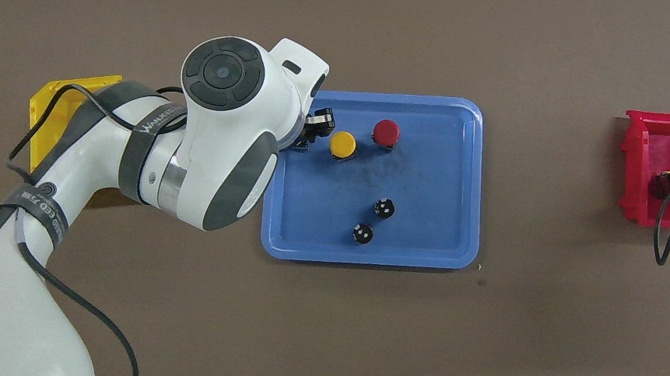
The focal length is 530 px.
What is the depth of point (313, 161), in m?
0.850
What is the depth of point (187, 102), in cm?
45.0
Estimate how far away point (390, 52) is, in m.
0.879
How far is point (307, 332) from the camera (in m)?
0.820
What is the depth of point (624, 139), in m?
0.835
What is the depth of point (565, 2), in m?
0.883
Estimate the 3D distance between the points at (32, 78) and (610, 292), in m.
0.991
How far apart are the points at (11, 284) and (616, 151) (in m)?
0.797
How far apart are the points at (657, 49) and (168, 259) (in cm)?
85.9
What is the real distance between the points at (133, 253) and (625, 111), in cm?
80.7
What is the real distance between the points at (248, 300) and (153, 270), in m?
0.155
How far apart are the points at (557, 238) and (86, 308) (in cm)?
73.4
